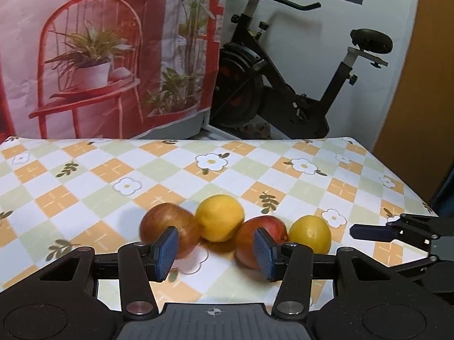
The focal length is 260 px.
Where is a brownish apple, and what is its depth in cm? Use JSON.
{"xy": [161, 216], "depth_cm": 25.7}
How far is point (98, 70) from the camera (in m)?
0.768
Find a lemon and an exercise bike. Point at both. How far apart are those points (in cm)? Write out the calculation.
Lemon: pixel (220, 215), depth ~ 28.4 cm
Exercise bike: pixel (241, 96), depth ~ 137.9 cm
Gap across the image ~ 49.1 cm
Depth gap = 137.9 - 28.4 = 109.5 cm
Distance = sqrt(gap across the image**2 + depth gap**2) = sqrt(49.1**2 + 109.5**2) = 120.0 cm
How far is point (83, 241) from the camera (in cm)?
27.9
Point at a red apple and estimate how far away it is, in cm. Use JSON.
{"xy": [245, 239], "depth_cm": 26.2}
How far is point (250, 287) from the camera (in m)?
0.260
